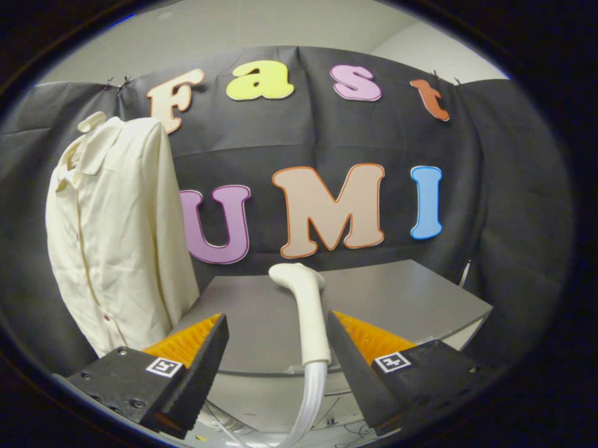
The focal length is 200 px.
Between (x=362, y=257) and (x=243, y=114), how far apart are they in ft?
2.250

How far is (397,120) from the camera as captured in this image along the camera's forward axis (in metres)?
0.578

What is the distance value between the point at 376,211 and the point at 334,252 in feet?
0.704

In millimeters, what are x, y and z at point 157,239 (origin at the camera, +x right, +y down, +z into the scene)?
(-219, 27, 256)

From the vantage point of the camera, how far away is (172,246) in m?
0.275

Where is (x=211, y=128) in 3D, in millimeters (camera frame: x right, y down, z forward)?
(-275, -360, 534)

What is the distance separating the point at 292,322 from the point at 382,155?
62.0cm

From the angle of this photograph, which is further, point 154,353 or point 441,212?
point 441,212

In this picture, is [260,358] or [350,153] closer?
[260,358]

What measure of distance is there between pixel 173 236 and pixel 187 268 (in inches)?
3.12

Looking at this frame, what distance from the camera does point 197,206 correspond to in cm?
59.0

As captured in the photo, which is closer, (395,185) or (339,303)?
(339,303)

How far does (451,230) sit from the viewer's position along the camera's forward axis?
686 mm

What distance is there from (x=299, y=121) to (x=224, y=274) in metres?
0.642

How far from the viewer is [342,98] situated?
1.801 feet

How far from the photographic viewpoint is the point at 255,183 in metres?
0.590

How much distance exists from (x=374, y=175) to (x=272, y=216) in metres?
0.369

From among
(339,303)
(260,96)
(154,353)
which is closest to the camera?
(154,353)

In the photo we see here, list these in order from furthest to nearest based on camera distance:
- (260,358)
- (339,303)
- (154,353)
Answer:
(339,303), (260,358), (154,353)

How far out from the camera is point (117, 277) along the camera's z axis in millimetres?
222

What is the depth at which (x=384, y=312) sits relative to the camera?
1.058 ft

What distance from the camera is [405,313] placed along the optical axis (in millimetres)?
303

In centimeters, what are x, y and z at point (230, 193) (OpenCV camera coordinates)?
(-21.1, -10.9, 59.0)
